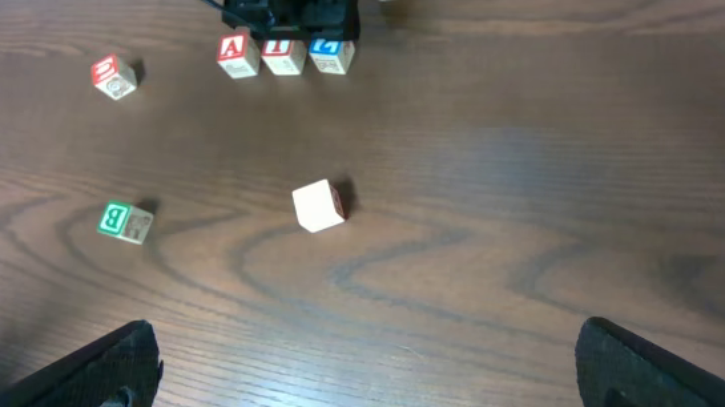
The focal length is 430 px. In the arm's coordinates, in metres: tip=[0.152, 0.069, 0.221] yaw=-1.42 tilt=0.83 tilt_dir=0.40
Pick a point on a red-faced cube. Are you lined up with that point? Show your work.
Red-faced cube: pixel (282, 52)
Going straight down, the gripper lands at: (449, 360)
Offset right in the image ≈ -0.131 m
Offset up in the image ≈ 0.267 m
Image right, in the arm's axes = (cos(yaw), sin(yaw)) = (cos(-1.42), sin(-1.42)) = (0.150, -0.989)
Image up, in the arm's axes = (-sin(yaw), cos(yaw)) = (0.989, 0.150)
Move = offset right · image right + offset up · image up = -0.131 · (0.150, -0.989) + 0.267 · (0.989, 0.150) = (0.244, 0.170) m
New position = tip + move = (0.152, 0.069) + (0.244, 0.170) = (0.396, 0.239) m
Length of the move = √(0.244² + 0.170²) = 0.297 m
Lined up (within 0.02 m)? 0.297 ≥ 0.02, so no
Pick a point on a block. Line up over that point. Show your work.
Block: pixel (318, 209)
Going straight down, the gripper lands at: (449, 360)
Offset right in the image ≈ -0.091 m
Offset up in the image ≈ 0.111 m
Image right, in the arm's axes = (cos(yaw), sin(yaw)) = (cos(-1.42), sin(-1.42)) = (0.150, -0.989)
Image up, in the arm's axes = (-sin(yaw), cos(yaw)) = (0.989, 0.150)
Move = offset right · image right + offset up · image up = -0.091 · (0.150, -0.989) + 0.111 · (0.989, 0.150) = (0.096, 0.107) m
New position = tip + move = (0.152, 0.069) + (0.096, 0.107) = (0.248, 0.176) m
Length of the move = √(0.096² + 0.107²) = 0.144 m
Lined up before moving (within 0.02 m)? 0.144 ≥ 0.02, so no
